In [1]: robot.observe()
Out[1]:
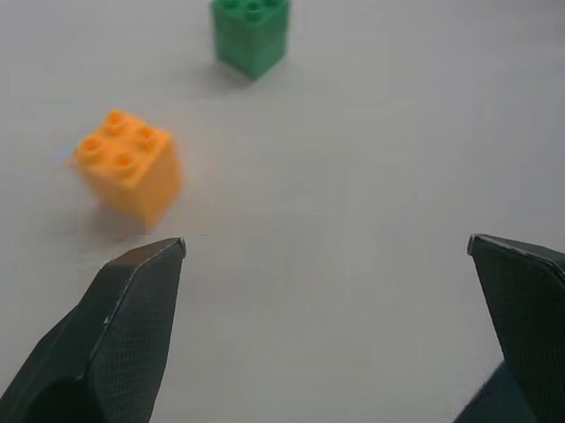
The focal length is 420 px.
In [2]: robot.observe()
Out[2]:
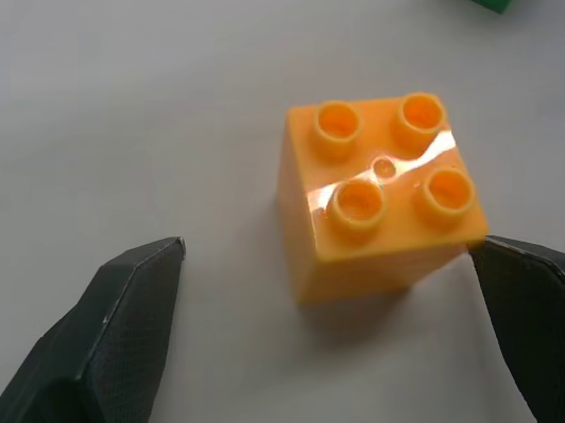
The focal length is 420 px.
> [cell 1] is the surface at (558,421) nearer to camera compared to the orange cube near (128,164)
yep
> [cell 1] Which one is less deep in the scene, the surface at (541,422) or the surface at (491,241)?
the surface at (541,422)
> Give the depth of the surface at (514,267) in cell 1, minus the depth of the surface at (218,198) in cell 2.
-2.8 cm
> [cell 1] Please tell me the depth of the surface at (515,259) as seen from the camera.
8.0 cm
